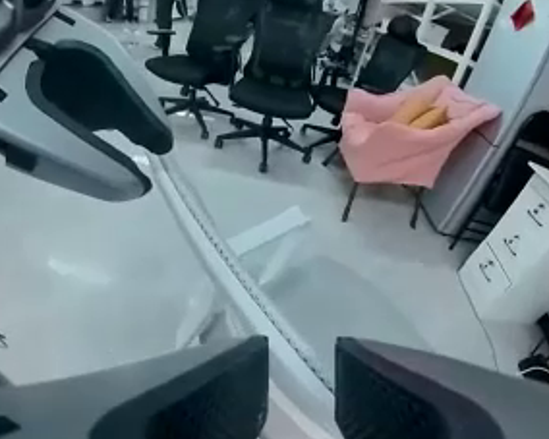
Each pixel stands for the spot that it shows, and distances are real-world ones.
The spot at (45, 151) and the spot at (140, 211) are 4.4 ft apart.
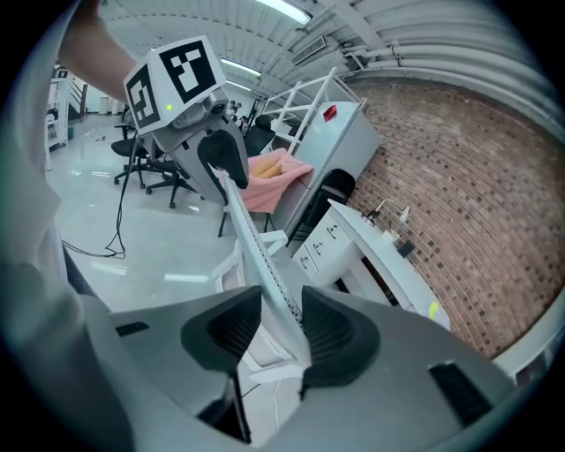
The spot at (359, 274) and the spot at (370, 238) are 1.7 ft apart.
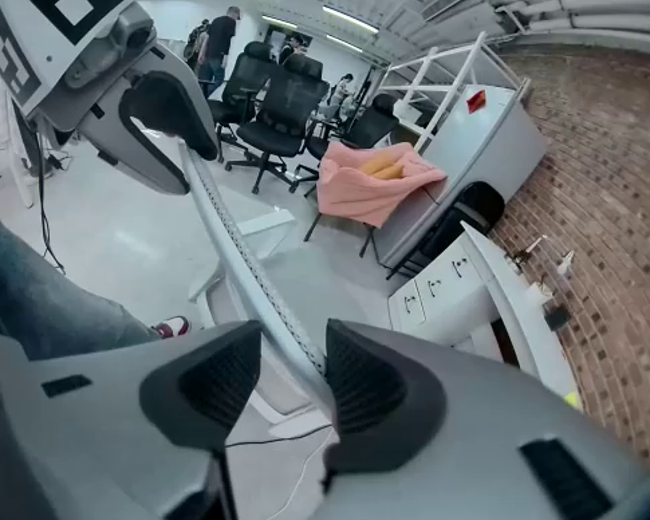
The spot at (398, 168) and the spot at (355, 249) are 2.3 ft apart.
